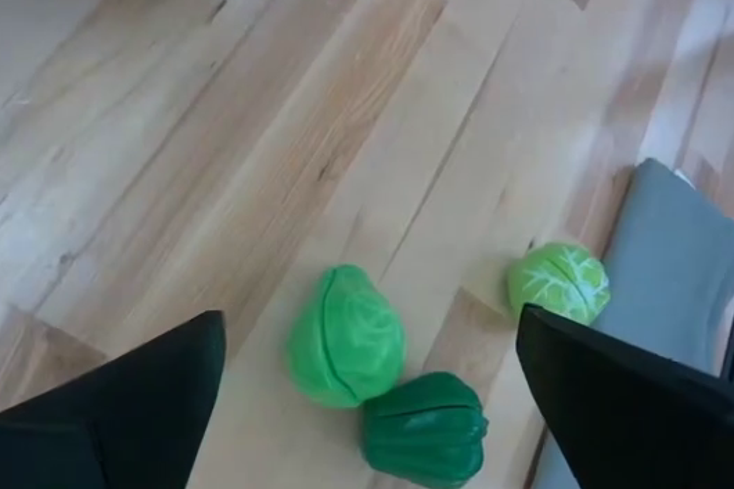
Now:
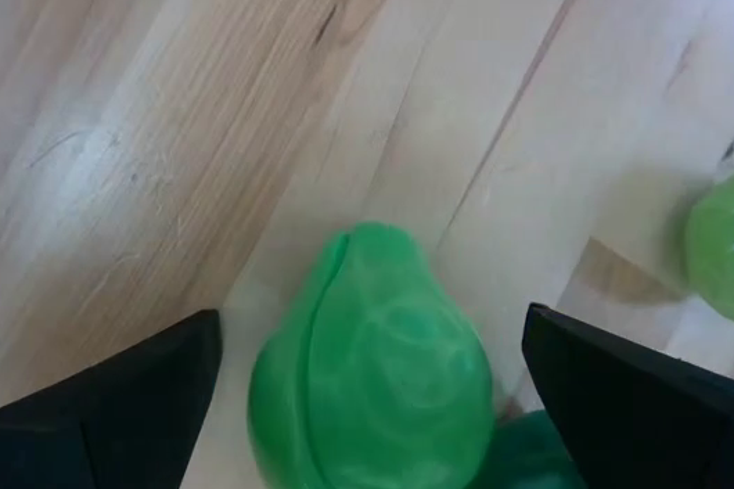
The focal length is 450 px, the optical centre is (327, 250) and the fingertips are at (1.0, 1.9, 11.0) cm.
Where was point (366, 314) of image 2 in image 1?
[349, 296]
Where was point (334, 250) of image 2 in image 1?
[329, 274]
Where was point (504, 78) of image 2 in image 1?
[411, 197]
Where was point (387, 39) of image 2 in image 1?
[353, 178]
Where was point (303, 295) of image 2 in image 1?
[313, 295]
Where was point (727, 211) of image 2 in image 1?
[520, 271]
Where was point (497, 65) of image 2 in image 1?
[408, 192]
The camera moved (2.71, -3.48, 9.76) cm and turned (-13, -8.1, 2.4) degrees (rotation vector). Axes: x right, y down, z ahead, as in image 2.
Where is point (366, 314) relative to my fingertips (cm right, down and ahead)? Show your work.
Same point in image 1: (349, 296)
Lens distortion: small
With the camera's turn undone = (349, 296) rotated by (13, 8.1, -2.4) degrees = (414, 191)
Disparity in y = 191 − 314 = -123 px
Pixels from centre = 191 − 250 = -59 px
Depth = (focal length × move down − pixels from centre × move ahead) / disparity = (450 × (-3.48) − (-59) × 9.76) / (-123) = (-1566 − (-575.84)) / (-123) = -990.16 / (-123) = 8.1 cm
Right of the camera = (x − centre x) × depth / focal length = (366 − 327) × 8.1 / 450 = 0.7 cm
Down from the camera = (y − centre y) × depth / focal length = (314 − 250) × 8.1 / 450 = 1.2 cm
From the fingertips = (right, down, depth) − fingertips = (0.7, 1.2, 8.1) − (1.0, 1.9, 11.0) = (-0.3, -0.7, -2.9) cm
Between the fingers? maybe
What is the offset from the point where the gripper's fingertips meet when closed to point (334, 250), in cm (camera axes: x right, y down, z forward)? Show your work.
Same point in image 1: (329, 274)
Lens distortion: small
With the camera's turn undone = (329, 274) rotated by (13, 8.1, -2.4) degrees = (393, 169)
Disparity in y = 169 − 250 = -81 px
Pixels from centre = 169 − 250 = -81 px
Depth = (focal length × move down − pixels from centre × move ahead) / disparity = (450 × (-3.48) − (-81) × 9.76) / (-81) = (-1566 − (-790.56)) / (-81) = -775.44 / (-81) = 9.6 cm
Right of the camera = (x − centre x) × depth / focal length = (334 − 327) × 9.6 / 450 = 0.1 cm
Down from the camera = (y − centre y) × depth / focal length = (250 − 250) × 9.6 / 450 = 0.0 cm
From the fingertips = (right, down, depth) − fingertips = (0.1, 0.0, 9.6) − (1.0, 1.9, 11.0) = (-0.9, -1.9, -1.4) cm
Between the fingers? no
